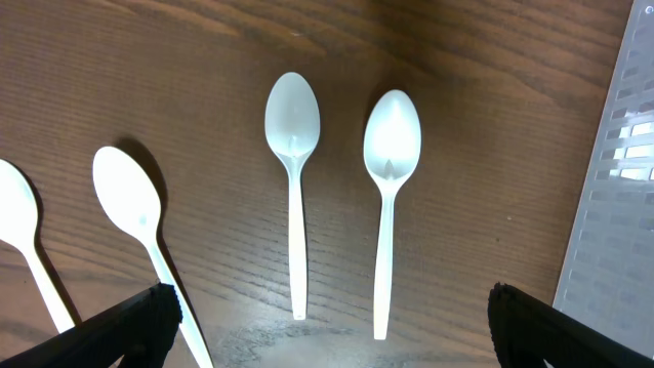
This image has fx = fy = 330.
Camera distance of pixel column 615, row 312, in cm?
Its depth is about 18.7 cm.
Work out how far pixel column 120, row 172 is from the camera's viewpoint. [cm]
It's 22.1 cm away.
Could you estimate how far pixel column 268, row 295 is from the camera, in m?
Pixel column 268, row 295 sits about 0.233 m away.
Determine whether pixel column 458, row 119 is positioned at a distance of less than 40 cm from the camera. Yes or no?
Yes.
